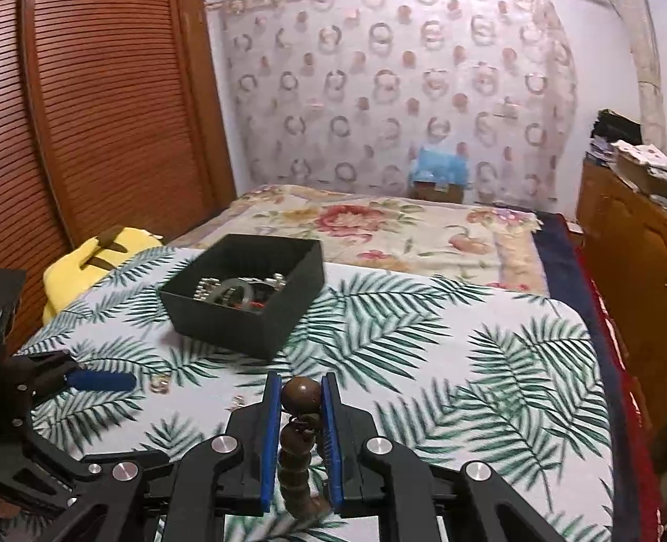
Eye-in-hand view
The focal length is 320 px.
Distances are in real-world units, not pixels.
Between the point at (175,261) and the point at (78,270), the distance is 38.6 centimeters.
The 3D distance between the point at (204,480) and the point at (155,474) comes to 1.8 centimeters.
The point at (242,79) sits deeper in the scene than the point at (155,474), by 191.2 centimeters.
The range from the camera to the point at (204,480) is 5.8 centimeters.
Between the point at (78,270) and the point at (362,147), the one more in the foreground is the point at (78,270).
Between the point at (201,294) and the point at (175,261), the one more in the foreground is the point at (201,294).
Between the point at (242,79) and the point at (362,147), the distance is 100.4 centimeters.
